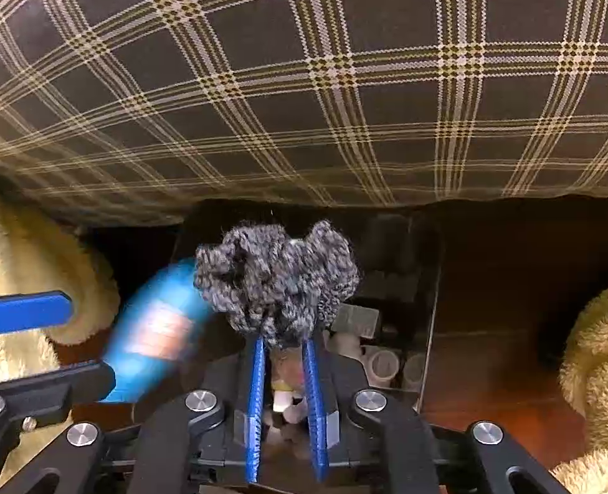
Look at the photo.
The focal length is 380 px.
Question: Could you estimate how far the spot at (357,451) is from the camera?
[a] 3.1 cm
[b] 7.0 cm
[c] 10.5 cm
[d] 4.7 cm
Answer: b

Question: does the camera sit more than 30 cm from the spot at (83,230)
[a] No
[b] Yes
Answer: b

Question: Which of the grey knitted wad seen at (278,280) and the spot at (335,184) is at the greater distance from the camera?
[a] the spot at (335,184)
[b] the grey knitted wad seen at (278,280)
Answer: a

